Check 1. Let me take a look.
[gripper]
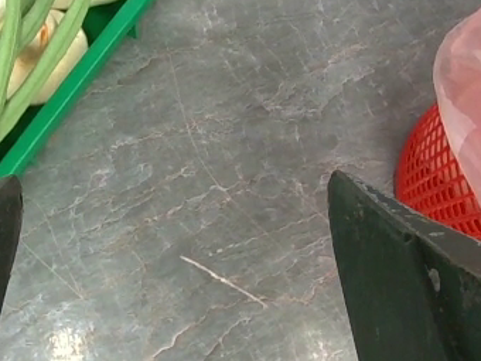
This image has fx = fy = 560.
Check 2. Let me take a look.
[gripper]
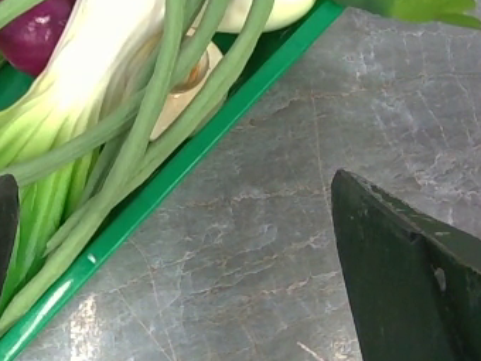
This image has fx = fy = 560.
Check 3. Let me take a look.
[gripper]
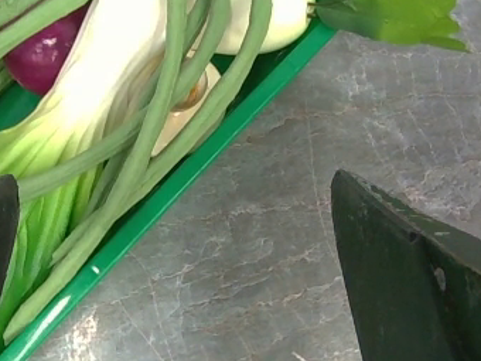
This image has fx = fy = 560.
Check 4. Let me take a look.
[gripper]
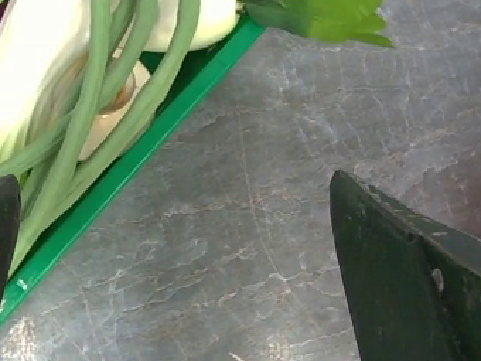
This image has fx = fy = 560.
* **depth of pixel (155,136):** 30.9 cm
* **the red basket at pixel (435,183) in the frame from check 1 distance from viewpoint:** 35.6 cm
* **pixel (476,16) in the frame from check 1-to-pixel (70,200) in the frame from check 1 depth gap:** 12.4 cm
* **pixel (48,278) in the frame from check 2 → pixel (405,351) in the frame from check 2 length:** 20.5 cm
